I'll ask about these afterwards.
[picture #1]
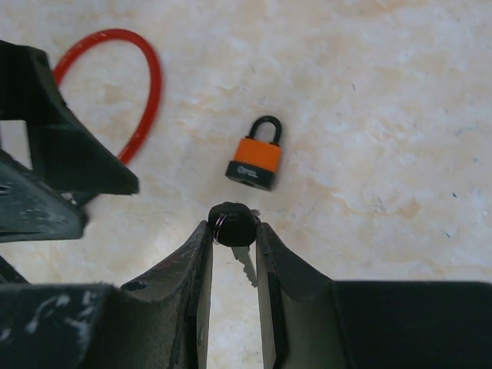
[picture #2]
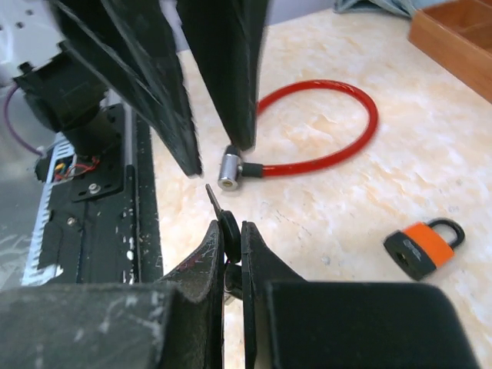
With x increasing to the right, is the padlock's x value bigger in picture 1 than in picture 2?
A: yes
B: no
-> B
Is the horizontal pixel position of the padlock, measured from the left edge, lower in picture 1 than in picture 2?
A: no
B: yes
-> B
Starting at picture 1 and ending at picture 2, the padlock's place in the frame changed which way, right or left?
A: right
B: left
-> A
